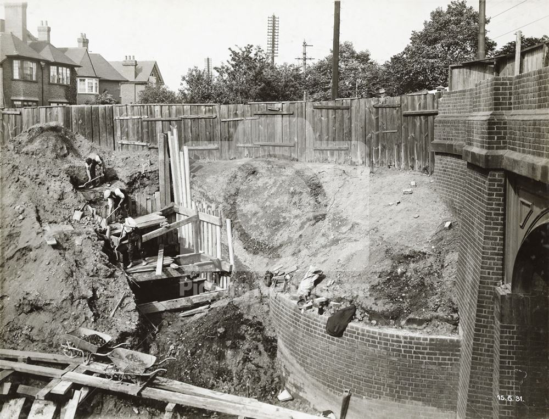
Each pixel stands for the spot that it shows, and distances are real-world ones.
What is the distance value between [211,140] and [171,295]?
21.4 ft

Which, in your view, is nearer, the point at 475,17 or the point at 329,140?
the point at 329,140

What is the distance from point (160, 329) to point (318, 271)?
13.9 ft

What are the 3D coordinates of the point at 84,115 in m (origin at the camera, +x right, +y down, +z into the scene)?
(-7.25, -3.58, 18.38)

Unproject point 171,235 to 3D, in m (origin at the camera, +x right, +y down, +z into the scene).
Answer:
(-3.20, 0.80, 14.92)

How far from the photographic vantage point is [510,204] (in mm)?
7270

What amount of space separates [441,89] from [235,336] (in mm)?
8678

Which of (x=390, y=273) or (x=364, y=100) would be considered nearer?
(x=390, y=273)

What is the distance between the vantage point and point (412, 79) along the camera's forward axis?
94.2 feet

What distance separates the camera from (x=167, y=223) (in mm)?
14562

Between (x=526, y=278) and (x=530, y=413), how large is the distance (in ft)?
6.79

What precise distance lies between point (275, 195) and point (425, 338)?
714 centimetres

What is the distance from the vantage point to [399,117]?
13.9 m

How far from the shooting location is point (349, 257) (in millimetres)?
10234

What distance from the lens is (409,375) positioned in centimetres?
815

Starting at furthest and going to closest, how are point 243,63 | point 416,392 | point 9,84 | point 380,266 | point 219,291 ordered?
1. point 9,84
2. point 243,63
3. point 219,291
4. point 380,266
5. point 416,392

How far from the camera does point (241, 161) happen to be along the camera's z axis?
16.9 meters

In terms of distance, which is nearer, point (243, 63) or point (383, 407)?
point (383, 407)

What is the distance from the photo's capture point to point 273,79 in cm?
2512

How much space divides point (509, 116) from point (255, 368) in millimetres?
6726

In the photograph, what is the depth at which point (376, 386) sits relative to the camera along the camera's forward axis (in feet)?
27.4

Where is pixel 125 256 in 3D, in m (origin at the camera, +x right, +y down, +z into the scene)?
(-4.06, 1.29, 13.17)

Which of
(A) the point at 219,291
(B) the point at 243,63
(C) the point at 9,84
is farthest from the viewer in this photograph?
(C) the point at 9,84
